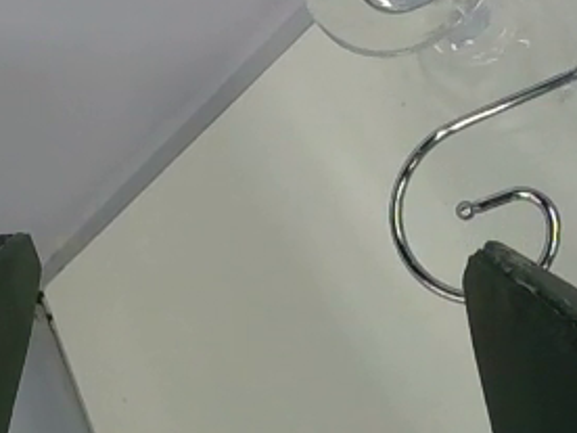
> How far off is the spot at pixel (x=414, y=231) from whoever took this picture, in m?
The range from the camera to the spot at pixel (x=414, y=231) is 0.625 m.
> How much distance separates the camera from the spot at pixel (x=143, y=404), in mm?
Measured from the camera, the spot at pixel (x=143, y=404) is 739 mm away.
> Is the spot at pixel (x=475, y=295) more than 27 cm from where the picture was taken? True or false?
false
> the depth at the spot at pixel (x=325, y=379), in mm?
Seen from the camera, the spot at pixel (x=325, y=379) lies at a depth of 643 mm.
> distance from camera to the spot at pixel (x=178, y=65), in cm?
The spot at pixel (x=178, y=65) lies at roughly 72.9 cm from the camera.
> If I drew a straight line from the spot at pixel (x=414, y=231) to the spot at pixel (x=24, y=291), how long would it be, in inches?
The straight-line distance between the spot at pixel (x=414, y=231) and the spot at pixel (x=24, y=291) is 19.8 in.
